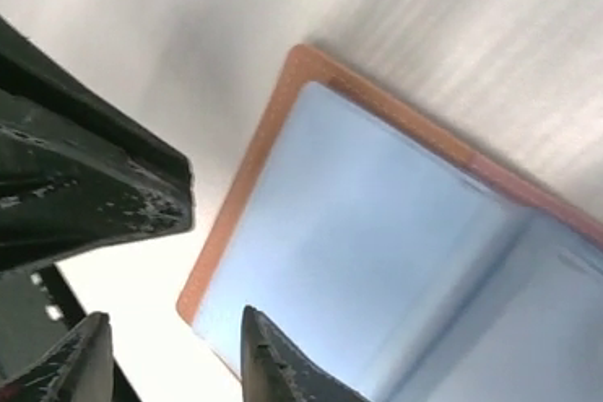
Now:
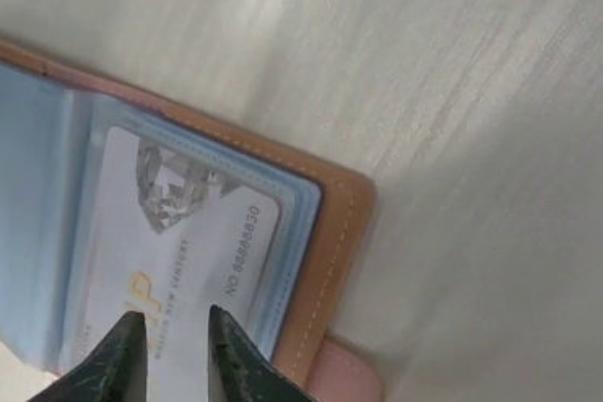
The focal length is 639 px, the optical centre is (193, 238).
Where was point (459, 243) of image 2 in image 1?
out of view
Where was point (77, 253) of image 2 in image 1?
[435, 374]
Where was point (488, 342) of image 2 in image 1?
out of view
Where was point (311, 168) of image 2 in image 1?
out of view
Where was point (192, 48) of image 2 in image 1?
out of view
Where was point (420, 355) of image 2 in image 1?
out of view
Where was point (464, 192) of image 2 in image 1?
out of view
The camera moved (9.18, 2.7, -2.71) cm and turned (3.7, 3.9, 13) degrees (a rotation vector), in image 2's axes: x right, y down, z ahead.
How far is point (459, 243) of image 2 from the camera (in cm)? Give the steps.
Same point in image 1: out of view, so can't triangulate
Depth ≈ 13.2 cm
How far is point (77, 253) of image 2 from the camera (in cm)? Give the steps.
Same point in image 1: (435, 374)
Lens distortion: small
Without the rotation = (435, 374) rotated by (-3.7, -3.9, -13) degrees = (418, 361)
Shift in x = 418 - 77 = 341 px
Pixels from centre = 418 - 193 = 225 px
Depth = (focal length * move right - pixels from centre * move ahead) / shift = (639 * 9.18 - 225 * (-2.71)) / 341 = (5866.02 - (-609.75)) / 341 = 6475.77 / 341 = 19.0 cm
